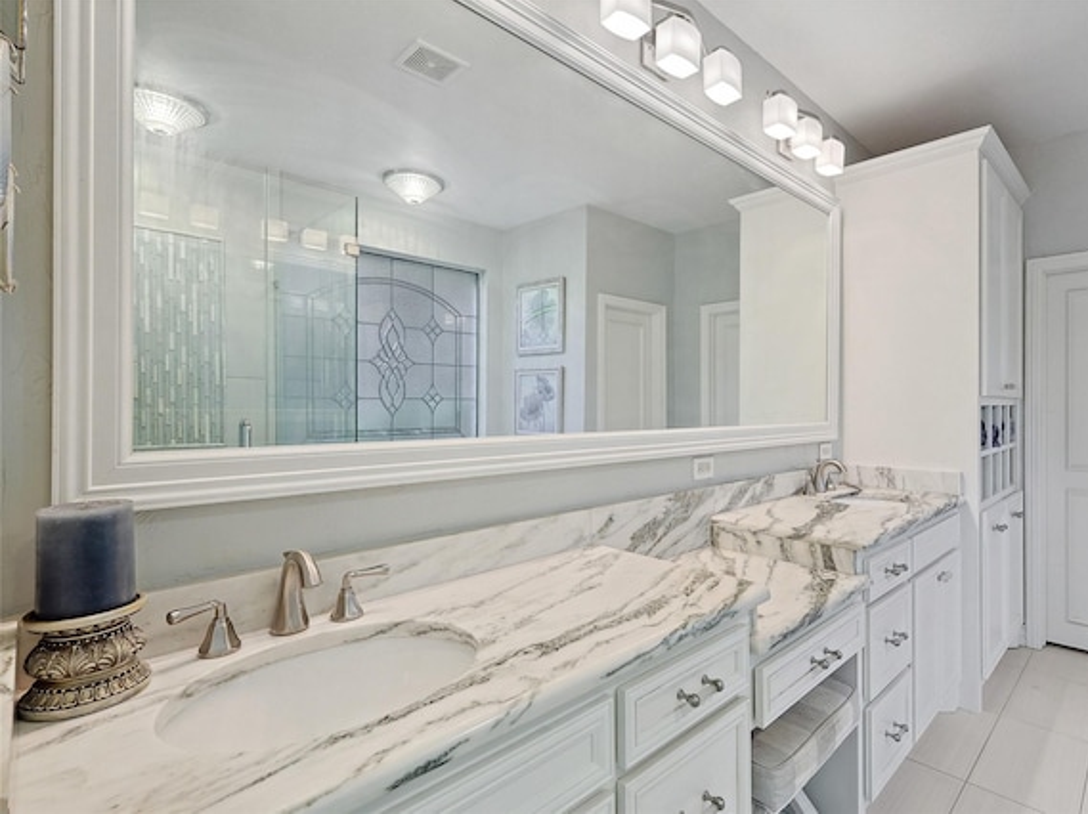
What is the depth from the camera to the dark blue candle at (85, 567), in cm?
69.9
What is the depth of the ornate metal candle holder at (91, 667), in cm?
69.6
